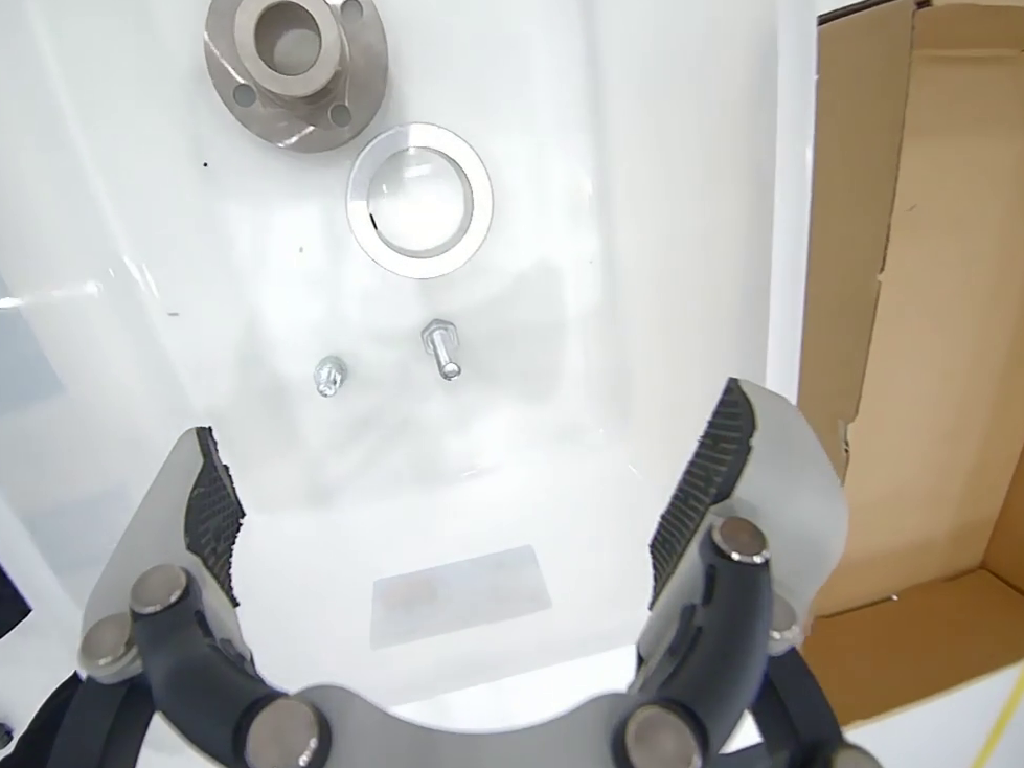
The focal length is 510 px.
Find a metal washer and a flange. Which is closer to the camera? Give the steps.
Metal washer: pixel (412, 136), depth ≈ 17.2 cm
Flange: pixel (296, 40), depth ≈ 14.4 cm
Depths: 14.4 < 17.2
Answer: flange
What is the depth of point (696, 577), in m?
0.080
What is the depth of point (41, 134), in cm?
15.9
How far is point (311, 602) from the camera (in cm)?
25.1
